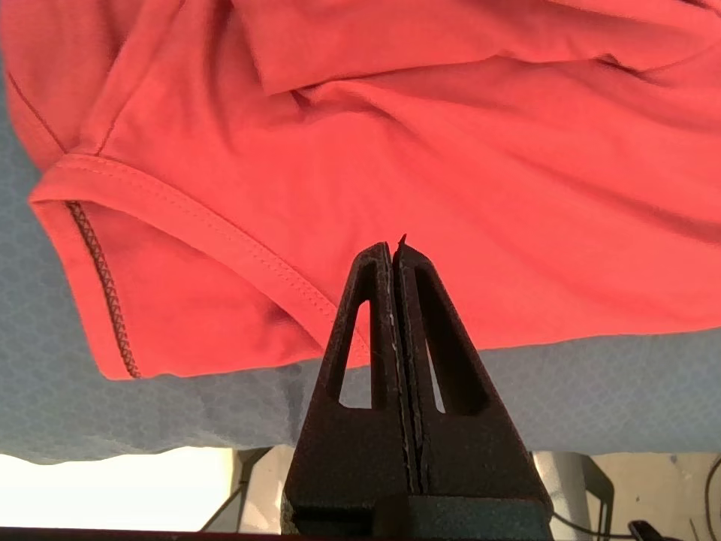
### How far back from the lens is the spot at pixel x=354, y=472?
74mm.

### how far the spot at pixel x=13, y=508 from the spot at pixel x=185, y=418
760mm.

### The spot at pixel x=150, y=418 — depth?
218mm.

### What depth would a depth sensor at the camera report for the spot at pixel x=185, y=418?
219mm.

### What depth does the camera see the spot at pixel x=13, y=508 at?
740mm.

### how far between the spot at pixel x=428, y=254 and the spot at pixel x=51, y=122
140mm.

